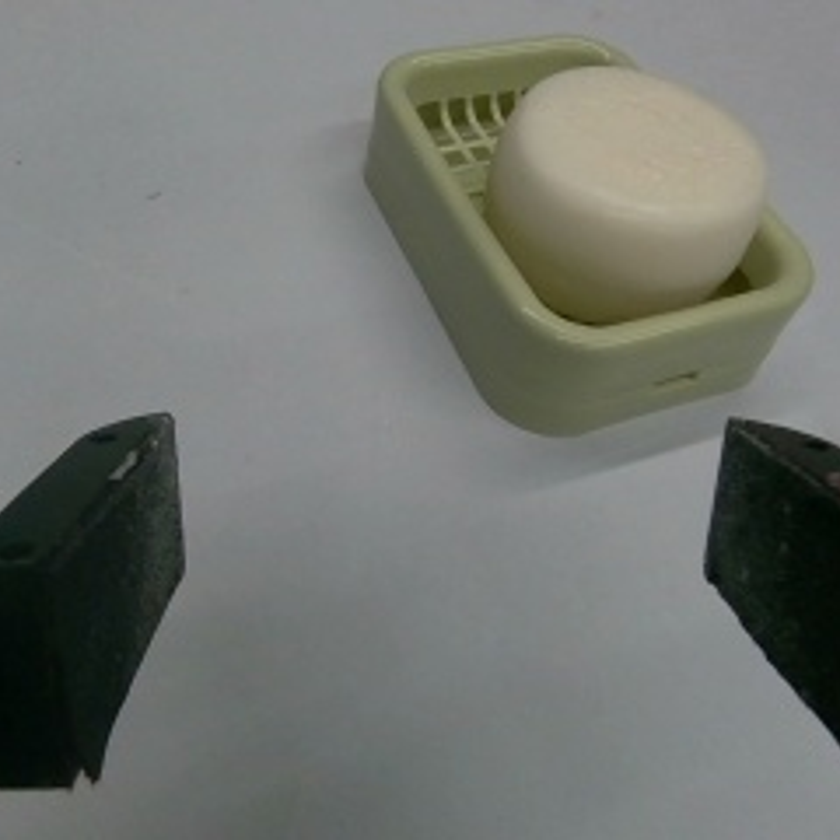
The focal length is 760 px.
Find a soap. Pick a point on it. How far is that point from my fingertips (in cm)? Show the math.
Where the fingertips would meet: at (436, 471), depth ≈ 11.4 cm
Soap: at (624, 194), depth ≈ 17.0 cm
Forward = object depth - fingertip depth = 17.0 - 11.4 = 5.6 cm
Right of the fingertips ≈ 4.7 cm
Down from the fingertips ≈ -5.8 cm
Distance = sqrt(forward^2 + right^2 + down^2) = sqrt(5.6^2 + 4.7^2 + (-5.8)^2) = 9.3 cm
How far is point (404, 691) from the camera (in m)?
0.155
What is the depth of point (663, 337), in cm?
17.4
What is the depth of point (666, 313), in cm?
18.2
